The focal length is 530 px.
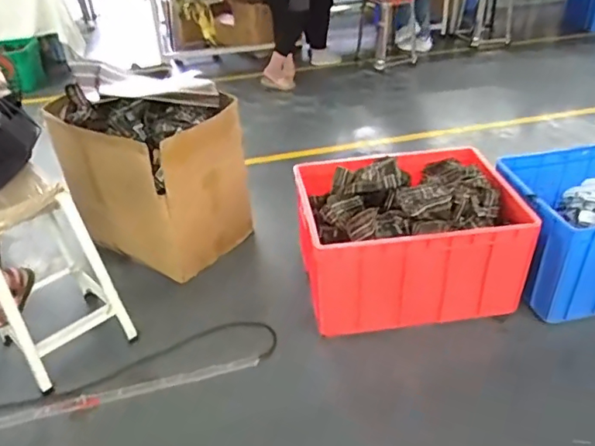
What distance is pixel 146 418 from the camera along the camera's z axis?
63.42 inches

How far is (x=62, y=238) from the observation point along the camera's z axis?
181.6cm

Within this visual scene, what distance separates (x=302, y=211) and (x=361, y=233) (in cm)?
22.1

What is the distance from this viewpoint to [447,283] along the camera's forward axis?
168.8cm

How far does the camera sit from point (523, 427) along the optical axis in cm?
192.2

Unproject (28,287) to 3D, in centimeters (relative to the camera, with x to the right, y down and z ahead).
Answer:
(-79.5, 19.1, 157.7)

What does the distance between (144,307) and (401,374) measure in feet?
3.004

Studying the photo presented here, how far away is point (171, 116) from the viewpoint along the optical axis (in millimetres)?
1908

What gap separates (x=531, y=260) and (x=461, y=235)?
276 mm

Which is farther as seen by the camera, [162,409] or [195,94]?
[195,94]

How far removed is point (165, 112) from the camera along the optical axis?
1.889 meters

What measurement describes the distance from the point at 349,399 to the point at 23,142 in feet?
4.238

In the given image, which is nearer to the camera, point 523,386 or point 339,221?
point 339,221

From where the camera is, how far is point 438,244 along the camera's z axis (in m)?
1.562

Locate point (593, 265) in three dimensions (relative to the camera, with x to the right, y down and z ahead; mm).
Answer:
(929, 133, 1678)

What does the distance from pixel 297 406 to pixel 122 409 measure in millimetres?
566

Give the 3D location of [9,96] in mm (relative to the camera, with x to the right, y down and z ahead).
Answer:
(-793, -349, 1471)

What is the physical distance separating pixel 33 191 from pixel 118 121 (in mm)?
434

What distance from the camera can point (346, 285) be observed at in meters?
1.671

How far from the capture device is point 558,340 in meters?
1.838
